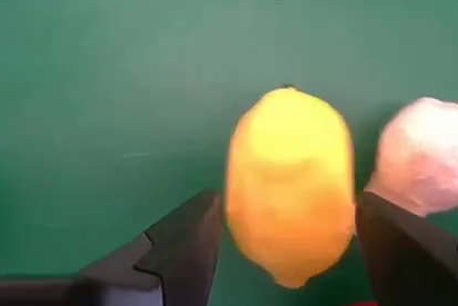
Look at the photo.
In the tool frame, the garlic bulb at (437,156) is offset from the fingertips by 5 centimeters right, 1 centimeter up and 2 centimeters forward.
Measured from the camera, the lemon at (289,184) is 11 centimeters away.
